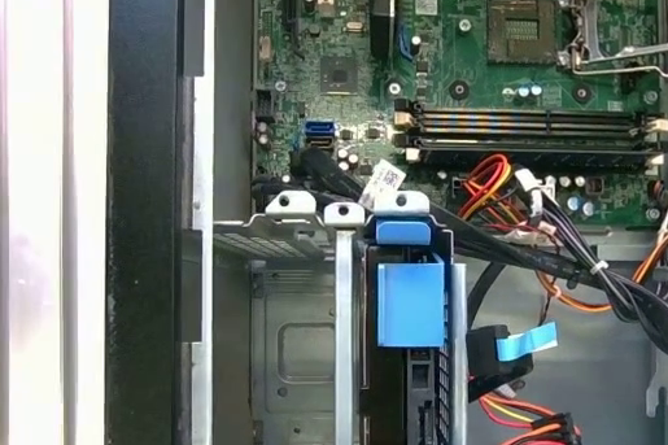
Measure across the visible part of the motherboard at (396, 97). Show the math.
True size ~ 24.2 cm
Edges: (254, 97), (659, 97)
Size in the image = 659 - 254 = 405 px
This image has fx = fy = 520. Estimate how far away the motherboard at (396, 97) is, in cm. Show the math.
Depth = focal length * true size / size in the image = 520 * 24.2 / 405 = 31.1 cm
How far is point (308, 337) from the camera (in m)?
0.310
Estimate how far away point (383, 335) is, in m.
0.159
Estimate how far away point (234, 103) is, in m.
0.252
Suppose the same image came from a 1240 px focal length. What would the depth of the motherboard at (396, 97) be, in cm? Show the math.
Depth = focal length * true size / size in the image = 1240 * 24.2 / 405 = 74.1 cm
